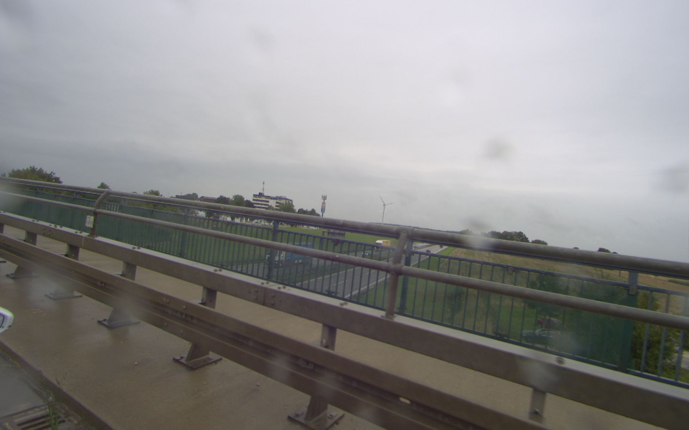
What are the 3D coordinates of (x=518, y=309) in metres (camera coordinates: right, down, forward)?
(2.06, 0.98, 4.22)

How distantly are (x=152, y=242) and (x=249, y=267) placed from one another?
119 inches

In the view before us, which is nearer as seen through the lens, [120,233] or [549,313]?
[549,313]

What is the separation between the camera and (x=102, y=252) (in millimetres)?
4032

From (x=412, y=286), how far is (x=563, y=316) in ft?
5.91

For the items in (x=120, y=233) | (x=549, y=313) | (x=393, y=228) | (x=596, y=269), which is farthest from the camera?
(x=596, y=269)

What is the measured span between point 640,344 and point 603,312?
10.3 m

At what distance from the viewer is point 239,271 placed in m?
6.57

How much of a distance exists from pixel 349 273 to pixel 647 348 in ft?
40.1

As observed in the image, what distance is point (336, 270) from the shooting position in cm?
552

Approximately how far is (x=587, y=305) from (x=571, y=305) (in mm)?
162

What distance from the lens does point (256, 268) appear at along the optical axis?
20.8ft

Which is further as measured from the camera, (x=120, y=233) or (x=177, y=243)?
(x=120, y=233)

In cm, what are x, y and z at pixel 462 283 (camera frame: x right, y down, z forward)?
(150, 74, 456)

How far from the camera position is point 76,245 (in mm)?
4336

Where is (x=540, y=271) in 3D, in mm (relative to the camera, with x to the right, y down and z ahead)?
(23081, 5396, 41920)

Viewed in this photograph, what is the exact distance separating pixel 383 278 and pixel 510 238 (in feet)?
10.3

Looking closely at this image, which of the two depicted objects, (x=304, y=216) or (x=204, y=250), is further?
(x=204, y=250)

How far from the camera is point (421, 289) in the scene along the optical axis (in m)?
4.82

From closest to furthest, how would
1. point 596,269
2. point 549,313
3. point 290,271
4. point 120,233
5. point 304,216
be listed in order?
point 304,216
point 549,313
point 290,271
point 120,233
point 596,269

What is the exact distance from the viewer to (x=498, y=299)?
14.2ft

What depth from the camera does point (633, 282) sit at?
12.4 metres

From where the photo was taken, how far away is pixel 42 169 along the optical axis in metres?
76.2
